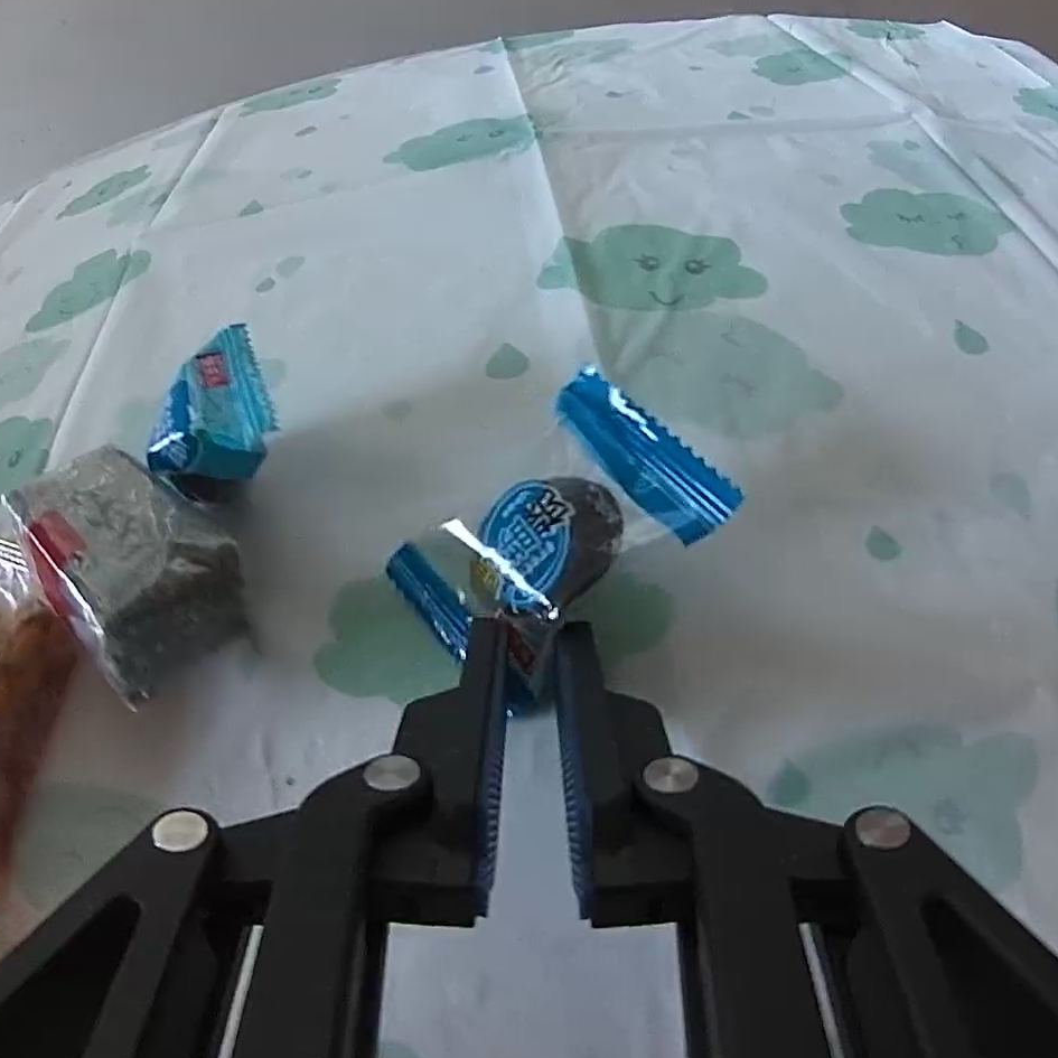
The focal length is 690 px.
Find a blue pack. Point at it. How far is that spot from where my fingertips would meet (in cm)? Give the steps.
Where the fingertips would meet: pixel (531, 646), depth ≈ 12.9 cm
Blue pack: pixel (549, 540), depth ≈ 11.7 cm
Forward = object depth - fingertip depth = 11.7 - 12.9 = -1.2 cm
Right of the fingertips ≈ 0.3 cm
Down from the fingertips ≈ -2.2 cm
Distance = √(forward² + right² + down²) = √((-1.2)² + 0.3² + (-2.2)²) = 2.5 cm
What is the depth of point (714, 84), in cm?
28.6
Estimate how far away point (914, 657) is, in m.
0.119
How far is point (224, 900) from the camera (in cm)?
6.2
